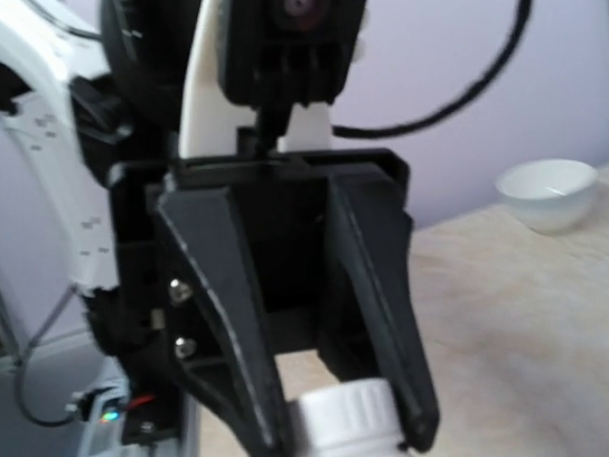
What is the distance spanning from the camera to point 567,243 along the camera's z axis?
2.139ft

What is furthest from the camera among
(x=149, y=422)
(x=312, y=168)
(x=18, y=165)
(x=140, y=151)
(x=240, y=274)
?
(x=18, y=165)

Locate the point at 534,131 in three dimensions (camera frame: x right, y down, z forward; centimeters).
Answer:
(35.2, -14.8, 83.6)

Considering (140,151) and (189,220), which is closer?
(189,220)

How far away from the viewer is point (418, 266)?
2.338 ft

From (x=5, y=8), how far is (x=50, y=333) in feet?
1.85

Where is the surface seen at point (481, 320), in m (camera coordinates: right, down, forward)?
(0.182, 0.094, 0.568)

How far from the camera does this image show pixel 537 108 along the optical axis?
2.706 ft

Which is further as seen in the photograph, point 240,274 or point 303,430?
point 240,274

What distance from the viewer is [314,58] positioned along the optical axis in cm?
14.6

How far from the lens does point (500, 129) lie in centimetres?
82.6

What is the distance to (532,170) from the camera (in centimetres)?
72.7

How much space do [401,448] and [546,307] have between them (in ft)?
1.60

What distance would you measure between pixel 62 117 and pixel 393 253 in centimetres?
26.0

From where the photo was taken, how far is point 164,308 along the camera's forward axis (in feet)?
0.55

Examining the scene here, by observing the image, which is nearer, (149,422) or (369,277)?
(369,277)

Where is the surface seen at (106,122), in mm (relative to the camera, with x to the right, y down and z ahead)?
(-102, -55, 283)

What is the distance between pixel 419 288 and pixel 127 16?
51.8 cm

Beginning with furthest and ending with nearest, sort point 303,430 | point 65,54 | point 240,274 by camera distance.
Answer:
1. point 65,54
2. point 240,274
3. point 303,430

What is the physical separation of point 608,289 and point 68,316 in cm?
71.6

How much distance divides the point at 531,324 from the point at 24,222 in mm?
654

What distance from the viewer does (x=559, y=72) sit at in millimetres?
811

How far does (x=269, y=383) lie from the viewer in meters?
0.12
